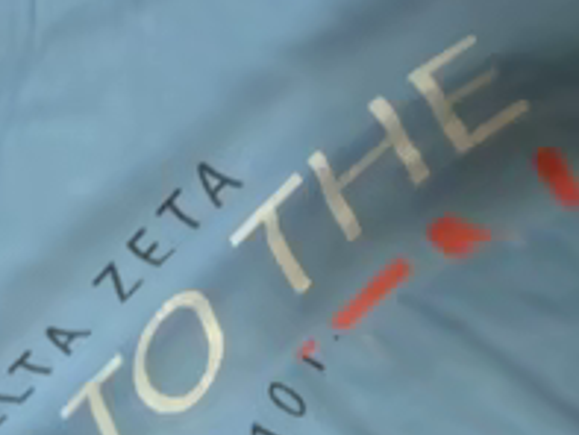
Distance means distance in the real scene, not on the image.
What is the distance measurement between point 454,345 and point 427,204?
5.7 cm

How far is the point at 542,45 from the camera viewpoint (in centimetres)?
26.2

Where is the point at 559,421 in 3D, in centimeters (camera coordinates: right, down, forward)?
(8.5, 6.3, 30.2)

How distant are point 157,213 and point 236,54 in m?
0.057

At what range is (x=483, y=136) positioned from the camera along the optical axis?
26.3cm

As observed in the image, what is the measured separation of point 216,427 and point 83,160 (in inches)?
3.86

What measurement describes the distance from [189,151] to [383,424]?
0.107 meters

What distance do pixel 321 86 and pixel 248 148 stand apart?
0.030 meters

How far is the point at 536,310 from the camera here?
292 mm

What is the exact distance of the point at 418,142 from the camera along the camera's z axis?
27.5 centimetres

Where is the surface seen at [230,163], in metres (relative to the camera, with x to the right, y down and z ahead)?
(-0.018, -0.017, 0.294)

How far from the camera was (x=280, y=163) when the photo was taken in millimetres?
291

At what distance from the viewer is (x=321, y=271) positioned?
0.925ft

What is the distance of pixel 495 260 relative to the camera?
289mm

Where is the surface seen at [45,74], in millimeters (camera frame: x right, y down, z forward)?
(-75, -44, 295)

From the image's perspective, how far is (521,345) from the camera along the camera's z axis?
0.973 ft

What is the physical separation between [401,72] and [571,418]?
12.2 cm

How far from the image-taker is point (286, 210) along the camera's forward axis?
29.4 cm
